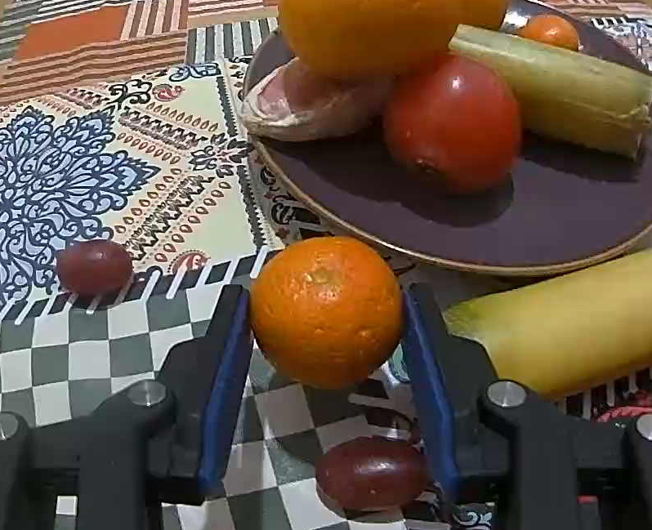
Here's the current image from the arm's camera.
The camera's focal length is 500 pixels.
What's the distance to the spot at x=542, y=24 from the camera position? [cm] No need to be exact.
The spot at x=542, y=24 sits about 20 centimeters away.
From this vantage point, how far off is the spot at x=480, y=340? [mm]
It's roughly 121 millimeters from the lens.
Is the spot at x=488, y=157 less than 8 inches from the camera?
Yes.
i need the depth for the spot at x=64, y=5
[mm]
Approximately 670 millimeters.
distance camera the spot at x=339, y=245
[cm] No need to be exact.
The camera is 12 centimeters from the spot at x=339, y=245.
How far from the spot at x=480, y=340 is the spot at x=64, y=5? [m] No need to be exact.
Roughly 0.85 meters in a straight line.
